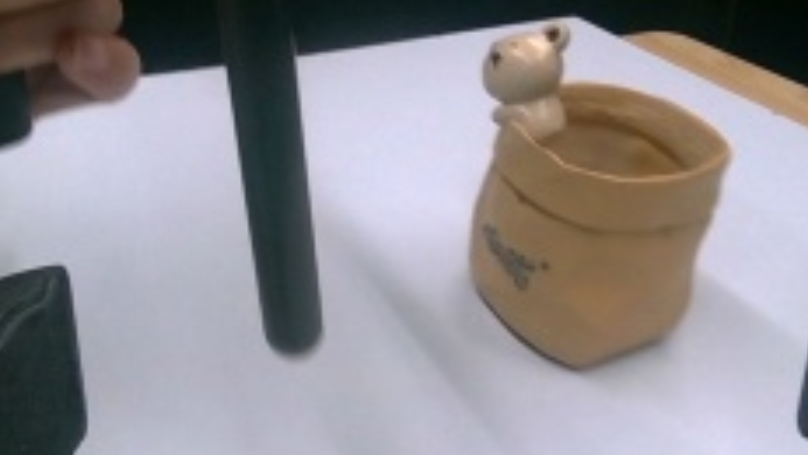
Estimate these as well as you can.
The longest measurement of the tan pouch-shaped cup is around 104 mm.
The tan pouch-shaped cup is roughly 73 mm across.
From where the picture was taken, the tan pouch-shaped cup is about 233 mm away.
